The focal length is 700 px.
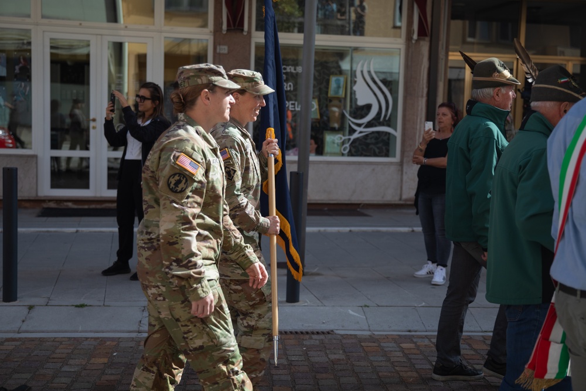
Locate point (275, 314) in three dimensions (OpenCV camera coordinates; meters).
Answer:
(-0.11, 0.73, 4.25)

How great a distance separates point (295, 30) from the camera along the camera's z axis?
12.3m

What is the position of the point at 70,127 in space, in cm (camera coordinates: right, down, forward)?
(-376, -115, 1180)

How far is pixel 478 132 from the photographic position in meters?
4.38

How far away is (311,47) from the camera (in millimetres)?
6879

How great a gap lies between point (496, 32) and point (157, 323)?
463 inches

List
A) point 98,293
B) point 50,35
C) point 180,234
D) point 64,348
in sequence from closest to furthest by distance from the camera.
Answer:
point 180,234 < point 64,348 < point 98,293 < point 50,35

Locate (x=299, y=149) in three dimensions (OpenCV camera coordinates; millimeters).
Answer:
(67, -458, 6898)

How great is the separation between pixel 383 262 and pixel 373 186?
453 cm

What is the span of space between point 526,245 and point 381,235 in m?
6.58

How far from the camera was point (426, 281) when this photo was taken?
727cm

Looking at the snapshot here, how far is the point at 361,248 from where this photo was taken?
29.6ft

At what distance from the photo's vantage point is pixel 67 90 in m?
11.8

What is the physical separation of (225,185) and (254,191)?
2.39 ft

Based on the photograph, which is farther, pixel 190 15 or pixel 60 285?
pixel 190 15

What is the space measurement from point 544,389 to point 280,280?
12.2 feet

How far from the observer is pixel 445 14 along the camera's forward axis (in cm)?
1282

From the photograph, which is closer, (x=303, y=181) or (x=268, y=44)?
(x=268, y=44)

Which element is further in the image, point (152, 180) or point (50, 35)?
point (50, 35)

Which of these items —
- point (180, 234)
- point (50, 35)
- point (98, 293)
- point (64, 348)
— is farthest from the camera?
point (50, 35)

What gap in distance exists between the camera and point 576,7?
1379cm

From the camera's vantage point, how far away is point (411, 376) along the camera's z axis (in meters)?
4.73

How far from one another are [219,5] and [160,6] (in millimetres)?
994
